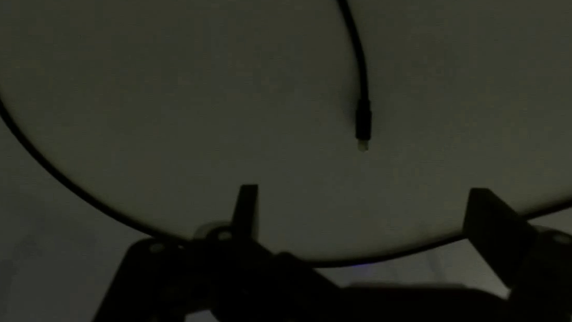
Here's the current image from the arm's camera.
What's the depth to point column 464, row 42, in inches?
6.9 inches
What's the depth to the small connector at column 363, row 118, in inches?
7.5 inches
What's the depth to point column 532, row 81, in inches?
7.1 inches
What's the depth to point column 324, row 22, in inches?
6.9 inches
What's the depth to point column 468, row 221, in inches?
6.2 inches
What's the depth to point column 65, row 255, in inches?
10.4 inches
